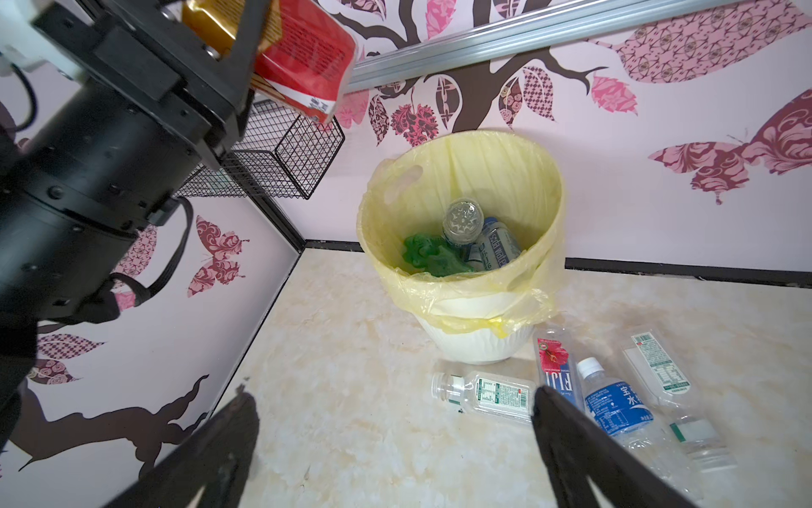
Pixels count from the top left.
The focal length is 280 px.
Approaching the green bottle near x=428, y=257 to sweep it apart from the red label near x=303, y=57: come at it from the left or right, in camera terms?
A. right
B. left
Answer: B
Which way would a fan aimed from the red label near x=303, y=57 at the green bottle near x=428, y=257 push the air, right or left as seen by the camera?
A. right
B. left
Answer: A
Is the claim 'the green bottle near x=428, y=257 is nearer the camera than the red label near x=303, y=57' true?
A. yes
B. no
Answer: B
With image rows numbered from the top starting at zero, is the row number of the green bottle near x=428, y=257 smaller than that of the red label near x=303, y=57?
A. yes
B. no
Answer: B
